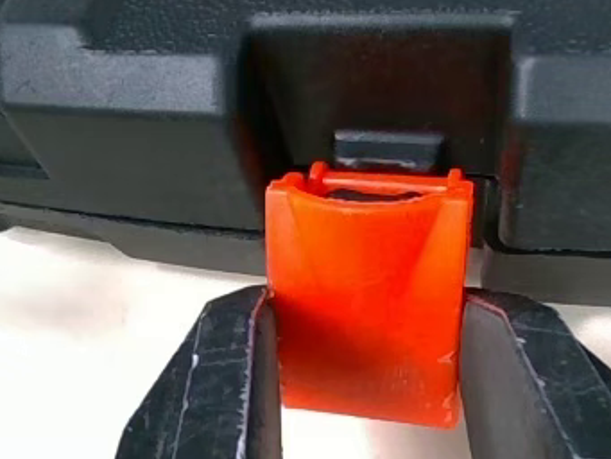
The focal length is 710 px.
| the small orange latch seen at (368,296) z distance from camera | 102 millimetres |
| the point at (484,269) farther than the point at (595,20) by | 29 millimetres |
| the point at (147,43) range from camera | 101 millimetres |
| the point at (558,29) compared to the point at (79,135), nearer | the point at (558,29) |
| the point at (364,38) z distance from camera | 95 millimetres |
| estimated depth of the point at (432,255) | 98 millimetres |
